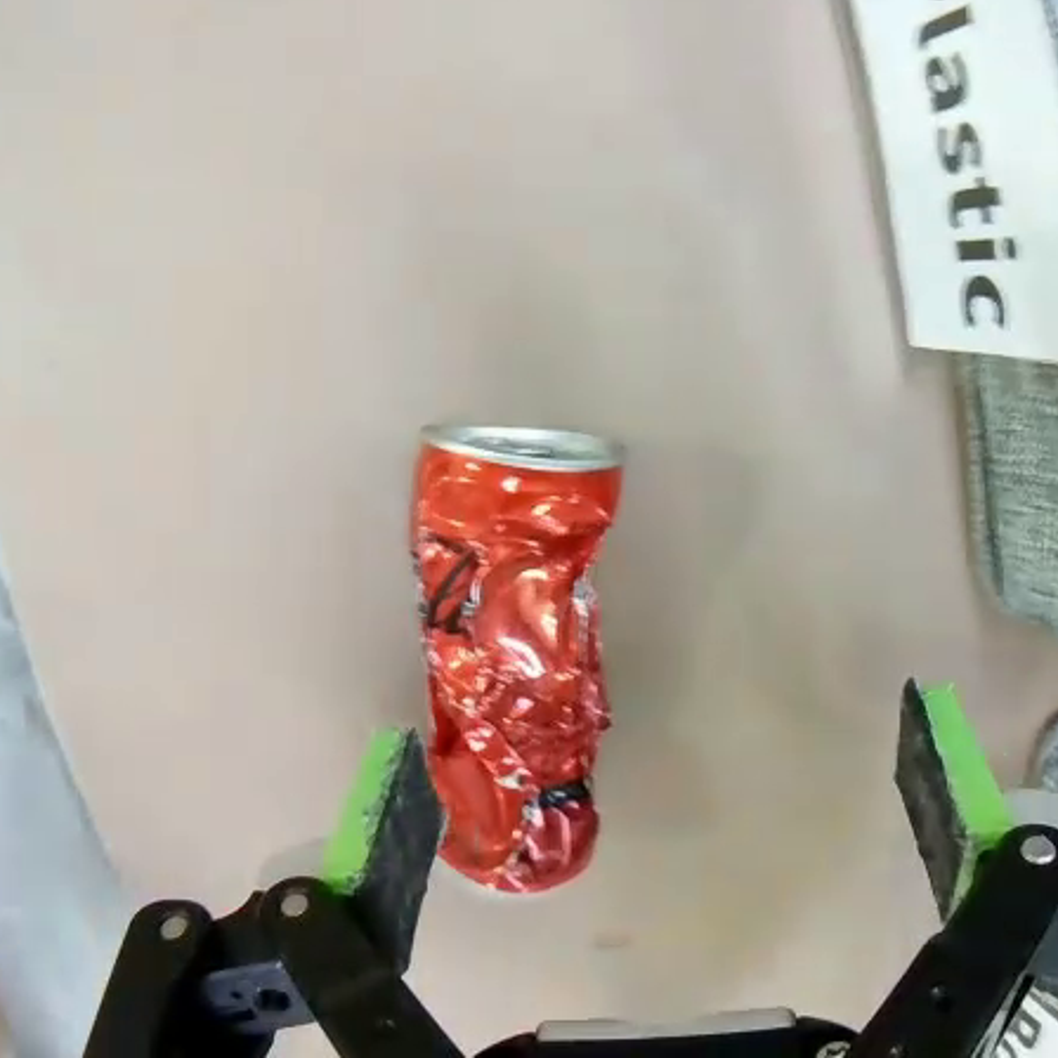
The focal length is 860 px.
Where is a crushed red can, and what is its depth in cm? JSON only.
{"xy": [513, 504], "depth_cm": 18.8}
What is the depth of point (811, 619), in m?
0.24
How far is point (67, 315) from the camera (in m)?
0.23
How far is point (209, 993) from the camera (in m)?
0.08
